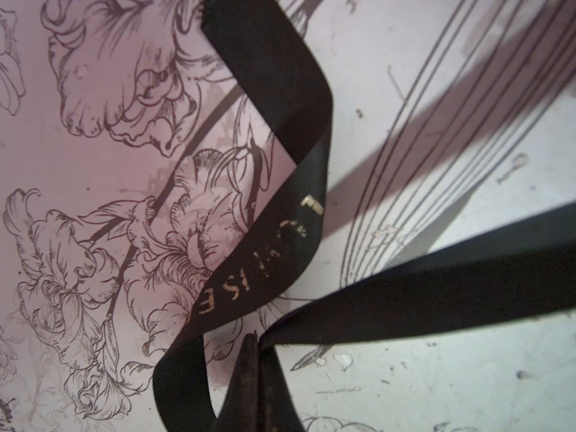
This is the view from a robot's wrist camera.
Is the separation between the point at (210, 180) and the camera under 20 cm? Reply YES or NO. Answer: YES
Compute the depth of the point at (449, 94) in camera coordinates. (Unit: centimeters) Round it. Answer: approx. 8 cm
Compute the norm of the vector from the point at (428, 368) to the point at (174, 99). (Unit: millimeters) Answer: approx. 141 mm
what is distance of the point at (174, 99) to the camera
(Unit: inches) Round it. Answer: approx. 4 in
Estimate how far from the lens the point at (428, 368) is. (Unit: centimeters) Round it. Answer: approx. 10 cm
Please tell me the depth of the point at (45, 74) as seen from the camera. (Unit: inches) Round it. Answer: approx. 4 in
